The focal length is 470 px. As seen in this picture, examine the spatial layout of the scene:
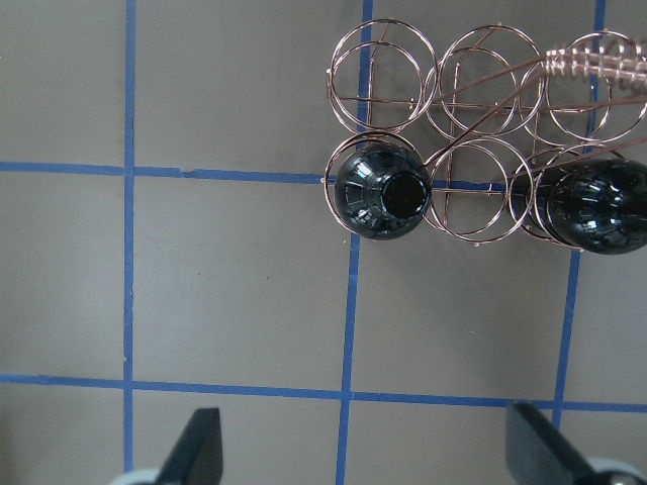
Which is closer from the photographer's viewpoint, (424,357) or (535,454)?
(535,454)

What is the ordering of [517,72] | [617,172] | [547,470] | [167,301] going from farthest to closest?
[167,301] → [517,72] → [617,172] → [547,470]

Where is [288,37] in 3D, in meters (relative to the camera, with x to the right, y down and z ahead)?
(-0.042, -0.207, 0.480)

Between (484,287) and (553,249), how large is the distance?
8.4cm

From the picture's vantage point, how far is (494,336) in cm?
51.6

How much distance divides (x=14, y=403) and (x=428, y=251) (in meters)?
0.50

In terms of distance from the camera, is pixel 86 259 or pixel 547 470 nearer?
pixel 547 470

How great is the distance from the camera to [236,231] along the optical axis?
50.4 cm

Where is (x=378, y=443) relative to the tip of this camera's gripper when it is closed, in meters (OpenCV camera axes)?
(0.045, 0.172, 0.372)

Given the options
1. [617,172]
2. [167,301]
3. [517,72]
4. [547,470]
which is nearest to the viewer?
[547,470]

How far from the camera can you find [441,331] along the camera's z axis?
0.52m

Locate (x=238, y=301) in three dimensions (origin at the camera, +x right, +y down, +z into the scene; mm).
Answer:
(-100, 69, 514)

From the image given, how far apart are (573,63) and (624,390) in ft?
1.58

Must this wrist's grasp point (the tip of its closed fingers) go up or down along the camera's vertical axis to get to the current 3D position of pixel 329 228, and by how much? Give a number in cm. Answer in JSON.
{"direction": "up", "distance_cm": 7.1}

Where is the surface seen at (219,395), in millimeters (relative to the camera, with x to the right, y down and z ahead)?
(-124, 176, 527)

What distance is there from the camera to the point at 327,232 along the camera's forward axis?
50.4cm

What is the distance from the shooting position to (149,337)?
0.52 m

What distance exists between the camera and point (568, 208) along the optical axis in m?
0.35

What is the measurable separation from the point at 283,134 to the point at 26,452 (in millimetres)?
470

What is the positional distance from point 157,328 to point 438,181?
0.35 meters

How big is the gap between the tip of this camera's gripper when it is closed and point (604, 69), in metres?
0.15

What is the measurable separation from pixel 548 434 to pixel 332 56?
43.7 centimetres

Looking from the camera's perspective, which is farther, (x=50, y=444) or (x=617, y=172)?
(x=50, y=444)

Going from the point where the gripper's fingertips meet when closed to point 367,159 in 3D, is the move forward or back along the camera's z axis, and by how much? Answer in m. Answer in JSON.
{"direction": "forward", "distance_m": 0.171}

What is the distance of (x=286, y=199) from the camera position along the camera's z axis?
1.640ft

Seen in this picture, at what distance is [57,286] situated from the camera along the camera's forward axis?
513mm

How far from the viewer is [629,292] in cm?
50.9
